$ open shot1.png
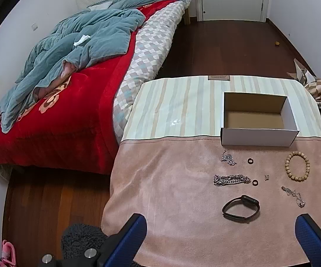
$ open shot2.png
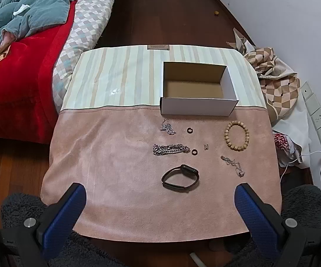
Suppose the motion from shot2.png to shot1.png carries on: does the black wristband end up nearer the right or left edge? right
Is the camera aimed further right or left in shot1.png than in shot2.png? left
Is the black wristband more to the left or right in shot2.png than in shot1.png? left
